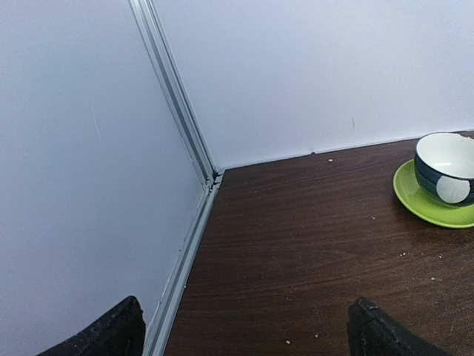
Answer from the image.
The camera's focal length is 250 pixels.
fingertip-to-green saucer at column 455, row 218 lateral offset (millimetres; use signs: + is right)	252
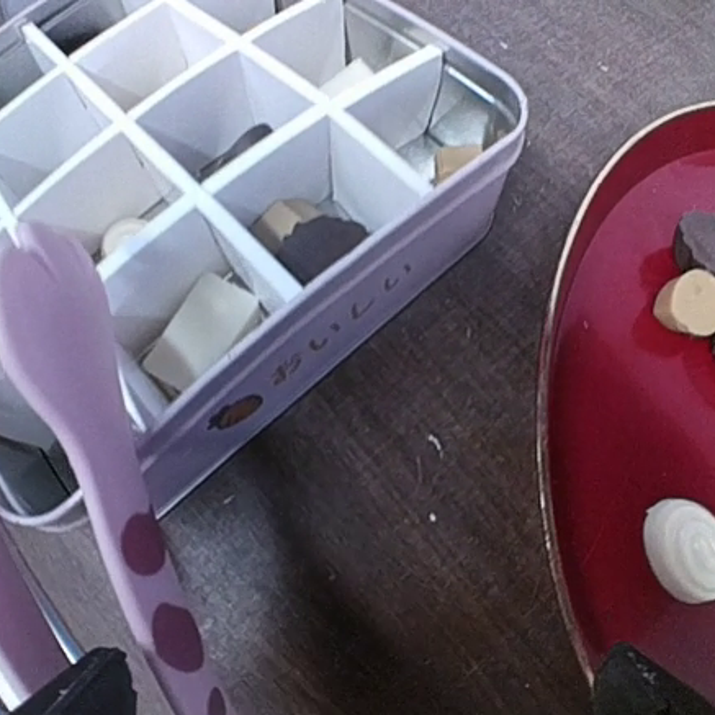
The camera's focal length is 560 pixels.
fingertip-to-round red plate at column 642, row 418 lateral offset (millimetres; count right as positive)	94
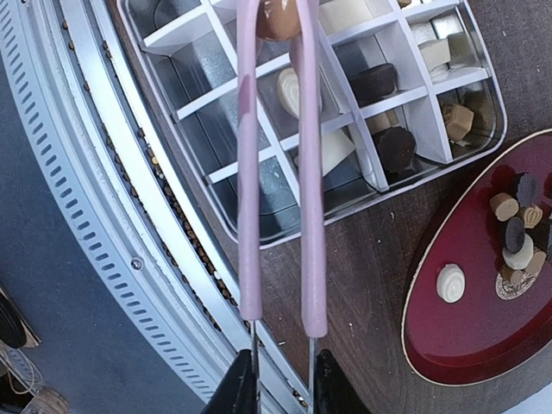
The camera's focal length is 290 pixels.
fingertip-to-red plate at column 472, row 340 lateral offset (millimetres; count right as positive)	218
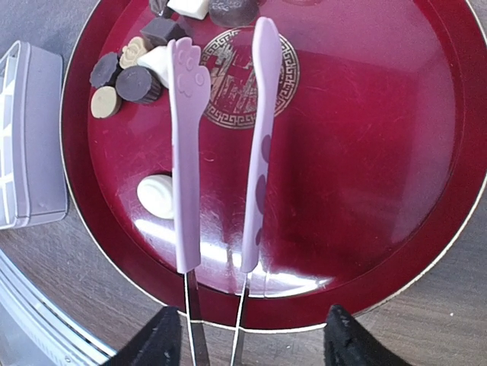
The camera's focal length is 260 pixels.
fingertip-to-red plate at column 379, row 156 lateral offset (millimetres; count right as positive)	72
